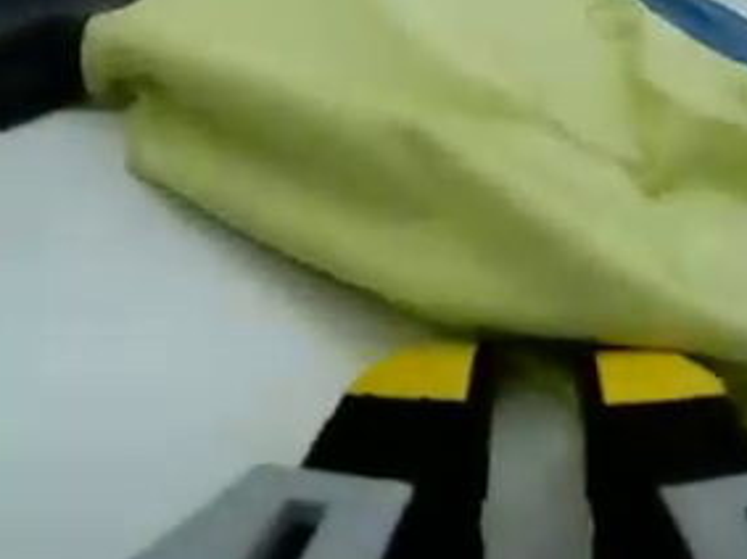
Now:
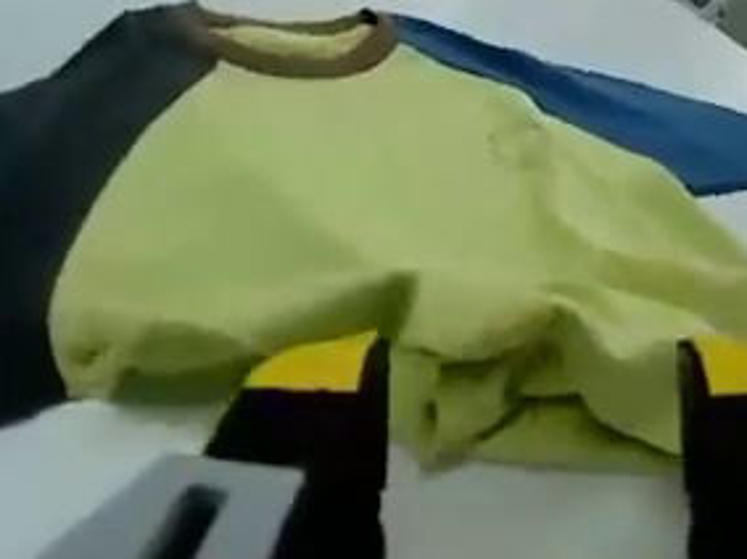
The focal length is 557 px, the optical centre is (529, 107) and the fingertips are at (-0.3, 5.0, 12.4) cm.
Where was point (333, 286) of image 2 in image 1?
[408, 89]
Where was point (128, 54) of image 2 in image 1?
out of view
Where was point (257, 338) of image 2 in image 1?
[315, 111]
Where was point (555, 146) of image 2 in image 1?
[651, 29]
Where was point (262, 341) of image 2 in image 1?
[321, 115]
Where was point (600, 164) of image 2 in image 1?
[693, 55]
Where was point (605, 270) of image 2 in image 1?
[689, 138]
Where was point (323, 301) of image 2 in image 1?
[394, 98]
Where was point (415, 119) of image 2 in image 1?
out of view
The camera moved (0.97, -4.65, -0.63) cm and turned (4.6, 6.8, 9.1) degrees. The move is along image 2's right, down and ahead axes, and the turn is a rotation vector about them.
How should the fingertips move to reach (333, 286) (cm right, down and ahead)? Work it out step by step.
In image 1: (408, 89)
Lens distortion: too large to triangulate
Depth by eye ≈ 15.6 cm
Right of the camera ≈ -6.0 cm
Down from the camera ≈ 5.5 cm
From the fingertips = (right, down, depth) - fingertips = (-6.0, 5.5, 15.6) - (-0.3, 5.0, 12.4) = (-5.7, 0.5, 3.2) cm
Between the fingers? no
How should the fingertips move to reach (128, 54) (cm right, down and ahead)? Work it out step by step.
In image 1: out of view, so can't triangulate
Depth by eye ≈ 21.4 cm
Right of the camera ≈ -19.1 cm
Down from the camera ≈ -2.5 cm
From the fingertips = (right, down, depth) - fingertips = (-19.1, -2.5, 21.4) - (-0.3, 5.0, 12.4) = (-18.8, -7.5, 9.0) cm
Between the fingers? no
